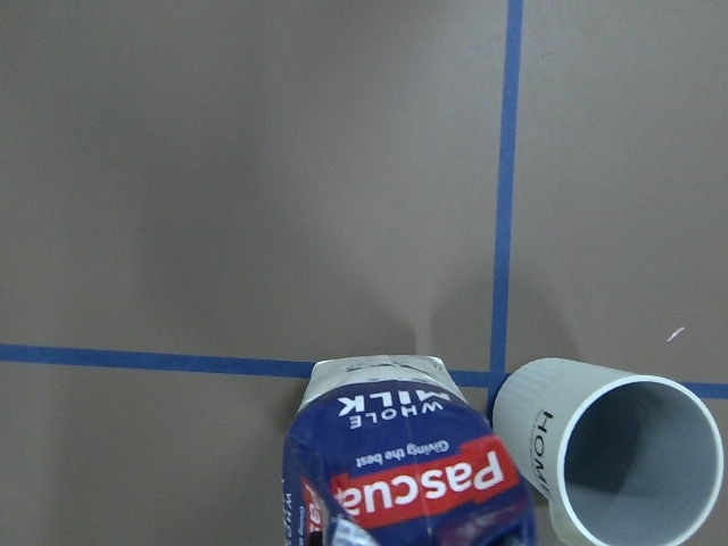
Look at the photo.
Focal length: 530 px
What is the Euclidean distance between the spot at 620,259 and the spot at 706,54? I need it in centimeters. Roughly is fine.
15 cm
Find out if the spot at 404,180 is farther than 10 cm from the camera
yes
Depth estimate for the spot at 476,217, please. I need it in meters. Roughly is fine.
0.34 m
